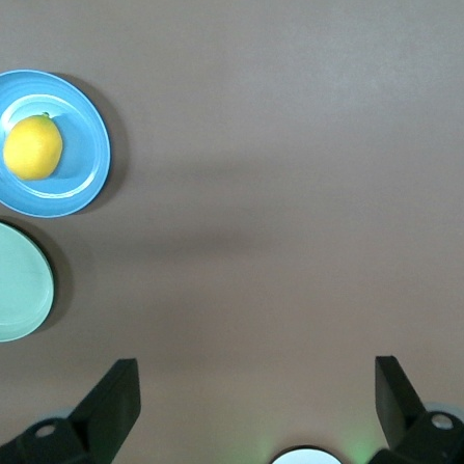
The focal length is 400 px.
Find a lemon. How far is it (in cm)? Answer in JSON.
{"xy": [32, 146], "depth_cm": 49.5}
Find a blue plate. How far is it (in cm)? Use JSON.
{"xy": [84, 172], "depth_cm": 56.0}
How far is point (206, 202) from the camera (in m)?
0.58
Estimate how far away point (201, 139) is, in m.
0.56
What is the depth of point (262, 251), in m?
0.59
